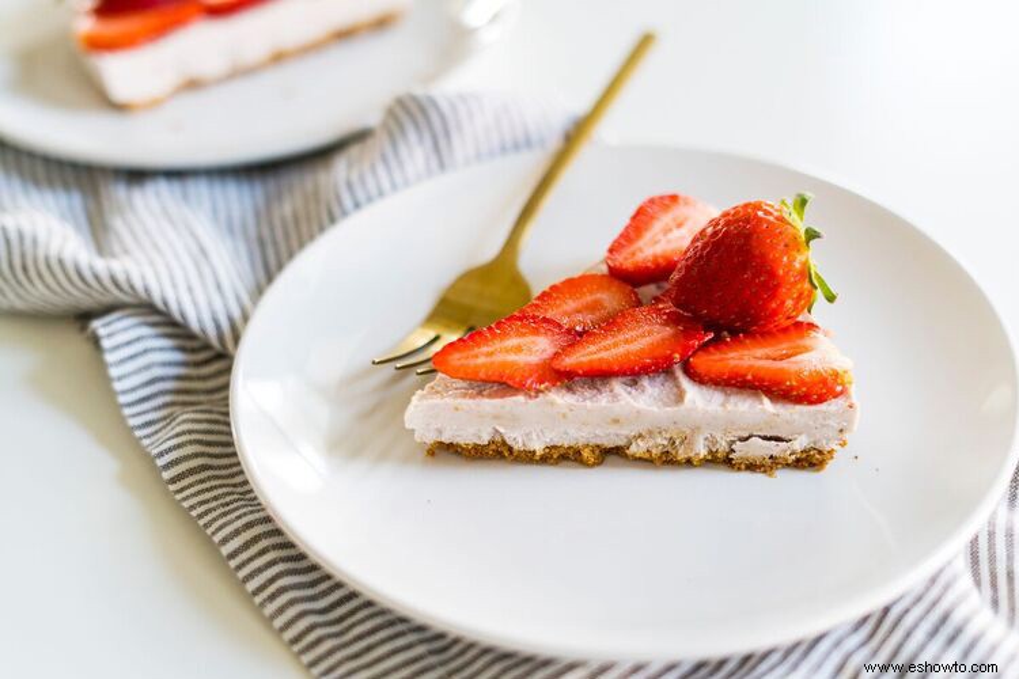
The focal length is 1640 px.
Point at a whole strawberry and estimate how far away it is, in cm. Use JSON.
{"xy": [750, 268], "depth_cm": 42.5}
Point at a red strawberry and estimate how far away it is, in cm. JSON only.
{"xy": [776, 364], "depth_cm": 42.9}
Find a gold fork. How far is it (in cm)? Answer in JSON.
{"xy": [504, 272], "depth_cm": 49.8}
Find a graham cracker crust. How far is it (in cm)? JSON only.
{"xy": [624, 452], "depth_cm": 44.6}
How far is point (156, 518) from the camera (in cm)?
45.1
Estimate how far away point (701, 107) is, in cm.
62.1
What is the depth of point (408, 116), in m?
0.564
